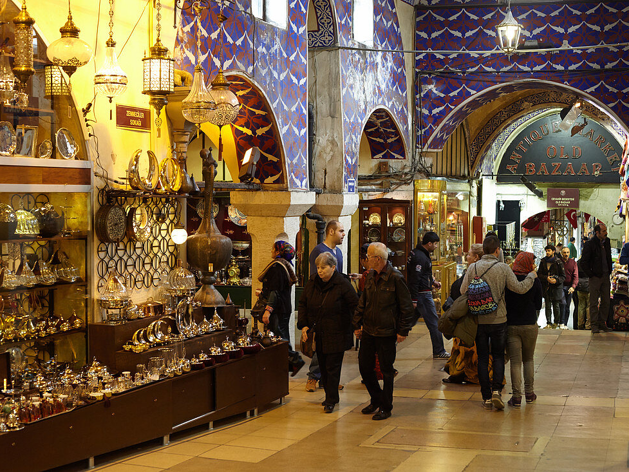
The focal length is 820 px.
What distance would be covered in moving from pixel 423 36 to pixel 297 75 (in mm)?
4805

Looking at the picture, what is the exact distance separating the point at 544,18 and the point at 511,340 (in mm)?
8161

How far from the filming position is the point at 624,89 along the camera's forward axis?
44.1 ft

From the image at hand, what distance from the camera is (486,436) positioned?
6.22 metres

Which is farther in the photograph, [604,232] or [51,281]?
[604,232]

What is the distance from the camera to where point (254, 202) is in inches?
400

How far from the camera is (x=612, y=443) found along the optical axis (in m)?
5.89

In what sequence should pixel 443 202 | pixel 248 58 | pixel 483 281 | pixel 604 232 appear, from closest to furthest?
pixel 483 281
pixel 248 58
pixel 604 232
pixel 443 202

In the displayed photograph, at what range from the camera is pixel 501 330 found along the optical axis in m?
7.01

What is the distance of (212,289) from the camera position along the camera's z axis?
7463 millimetres

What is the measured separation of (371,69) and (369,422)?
701 centimetres

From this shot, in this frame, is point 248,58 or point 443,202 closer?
point 248,58

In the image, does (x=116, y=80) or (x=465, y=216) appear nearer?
(x=116, y=80)

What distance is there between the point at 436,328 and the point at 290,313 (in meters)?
2.05

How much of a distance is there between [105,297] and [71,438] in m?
1.53

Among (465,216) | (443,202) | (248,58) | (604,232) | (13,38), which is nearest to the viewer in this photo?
(13,38)

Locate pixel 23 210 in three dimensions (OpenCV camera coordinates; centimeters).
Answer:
(-213, -19, 602)

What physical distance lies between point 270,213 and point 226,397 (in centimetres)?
376

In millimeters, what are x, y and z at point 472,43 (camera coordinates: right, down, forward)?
(2689, -3282, 13941)

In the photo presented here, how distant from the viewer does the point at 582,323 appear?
1296cm

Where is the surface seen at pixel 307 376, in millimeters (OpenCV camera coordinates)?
(-74, 1475, 8619)

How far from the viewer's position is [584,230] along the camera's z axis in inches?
898

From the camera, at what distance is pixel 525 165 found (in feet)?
72.5
